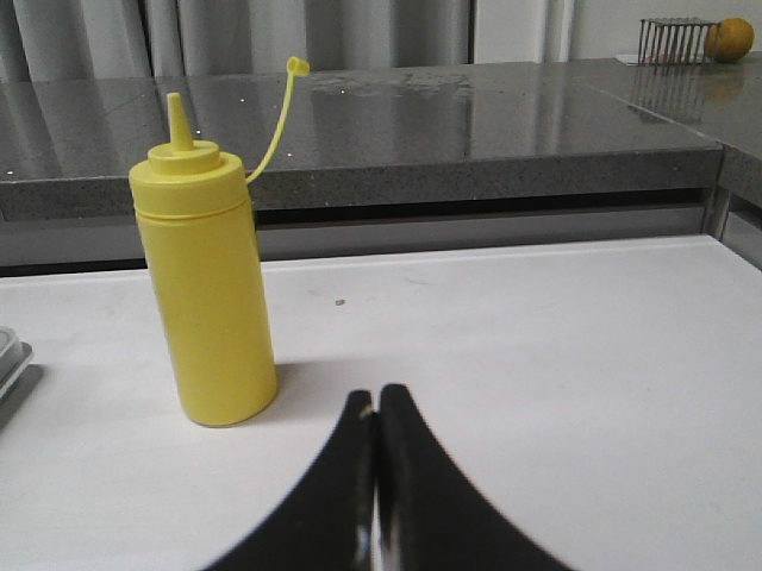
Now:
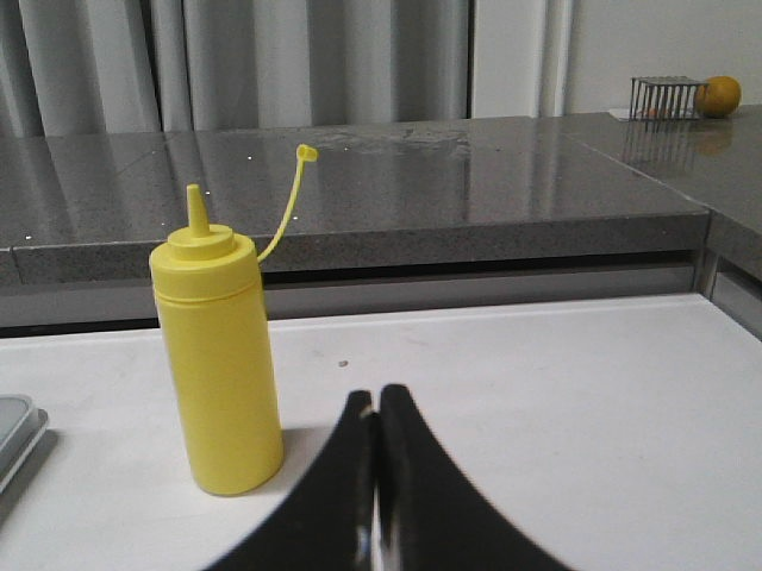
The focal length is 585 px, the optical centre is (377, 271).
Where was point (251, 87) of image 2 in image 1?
[245, 30]
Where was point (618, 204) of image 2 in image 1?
[627, 140]
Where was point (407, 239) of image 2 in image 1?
[407, 175]
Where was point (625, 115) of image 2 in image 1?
[633, 60]
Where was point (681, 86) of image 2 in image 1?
[693, 26]
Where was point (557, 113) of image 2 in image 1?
[563, 59]
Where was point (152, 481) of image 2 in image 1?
[141, 413]
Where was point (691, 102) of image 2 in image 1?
[702, 46]
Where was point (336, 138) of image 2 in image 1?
[333, 82]
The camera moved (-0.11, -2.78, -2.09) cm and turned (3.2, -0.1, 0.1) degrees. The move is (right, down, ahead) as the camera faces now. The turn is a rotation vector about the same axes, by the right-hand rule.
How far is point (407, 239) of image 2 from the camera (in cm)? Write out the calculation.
In image 1: (407, 175)
Lens distortion: small
Corrected for the turn = (407, 175) rotated by (-3.2, 0.1, -0.1) degrees = (408, 208)
Shift in y = 208 - 239 = -31 px
Pixels from centre = 208 - 271 = -63 px
Depth = (focal length * move down - pixels from centre * move ahead) / shift = (585 * (-2.78) - (-63) * (-2.09)) / (-31) = (-1626.3 - 131.67) / (-31) = -1757.97 / (-31) = 56.7 cm
